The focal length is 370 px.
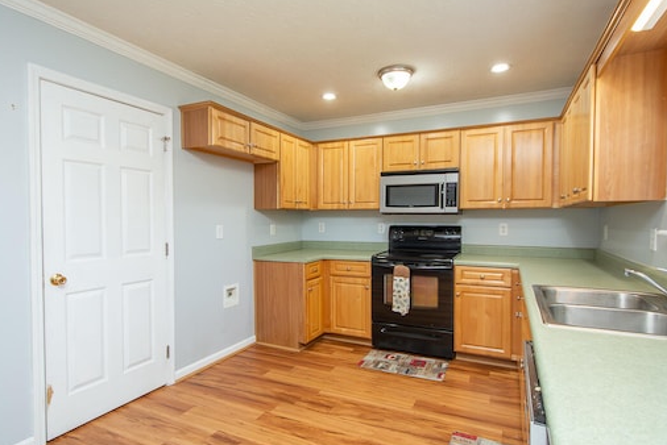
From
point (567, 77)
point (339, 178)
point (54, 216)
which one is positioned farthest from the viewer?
point (339, 178)

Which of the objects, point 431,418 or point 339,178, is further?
point 339,178

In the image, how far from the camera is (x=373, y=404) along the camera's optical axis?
2.56 m

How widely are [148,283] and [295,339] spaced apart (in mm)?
1492

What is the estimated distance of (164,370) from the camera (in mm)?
2792

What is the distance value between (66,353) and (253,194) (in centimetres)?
210

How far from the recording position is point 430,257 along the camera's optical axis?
3.59m

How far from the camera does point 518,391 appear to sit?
9.17ft

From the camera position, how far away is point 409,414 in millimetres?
2455

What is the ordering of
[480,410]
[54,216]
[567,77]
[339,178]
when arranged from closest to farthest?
[54,216]
[480,410]
[567,77]
[339,178]

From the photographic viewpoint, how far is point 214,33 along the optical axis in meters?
2.35

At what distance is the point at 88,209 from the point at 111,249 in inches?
11.8

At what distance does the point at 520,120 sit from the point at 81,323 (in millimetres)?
3876

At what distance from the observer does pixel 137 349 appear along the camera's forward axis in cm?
260

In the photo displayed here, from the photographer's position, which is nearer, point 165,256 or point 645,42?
point 645,42

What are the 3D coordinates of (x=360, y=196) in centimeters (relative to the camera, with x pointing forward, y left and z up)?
(403, -28, 28)

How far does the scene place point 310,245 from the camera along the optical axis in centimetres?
464

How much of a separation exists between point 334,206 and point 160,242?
6.38 ft

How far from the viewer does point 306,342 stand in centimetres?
358

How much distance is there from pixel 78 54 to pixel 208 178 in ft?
4.16

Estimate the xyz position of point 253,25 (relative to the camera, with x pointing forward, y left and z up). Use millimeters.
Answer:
(2268, 493, 1205)

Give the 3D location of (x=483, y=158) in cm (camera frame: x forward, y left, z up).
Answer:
(355, -139, 60)
